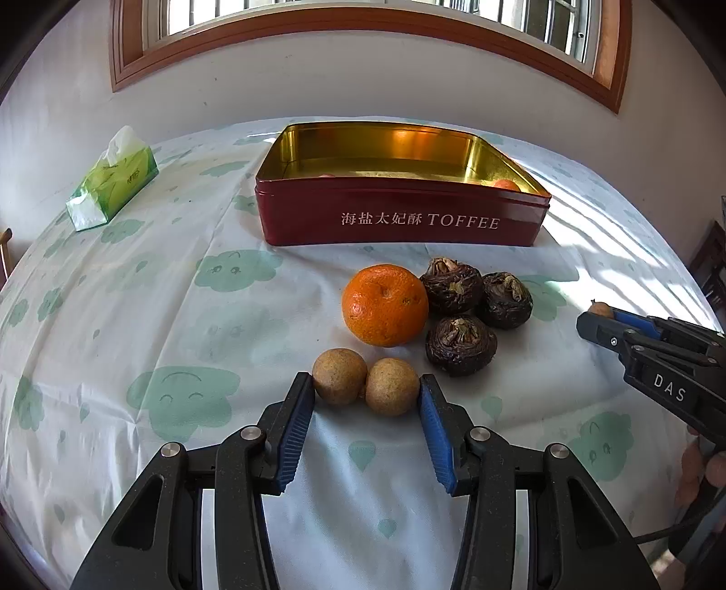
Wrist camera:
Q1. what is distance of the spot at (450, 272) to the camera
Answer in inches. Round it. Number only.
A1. 6

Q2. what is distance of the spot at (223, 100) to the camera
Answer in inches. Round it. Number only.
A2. 20

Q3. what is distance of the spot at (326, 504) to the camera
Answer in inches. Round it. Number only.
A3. 4

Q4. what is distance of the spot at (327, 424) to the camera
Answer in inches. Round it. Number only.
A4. 5

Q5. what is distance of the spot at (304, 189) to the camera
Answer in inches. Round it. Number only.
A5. 6

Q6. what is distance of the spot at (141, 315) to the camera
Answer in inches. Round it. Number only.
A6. 6

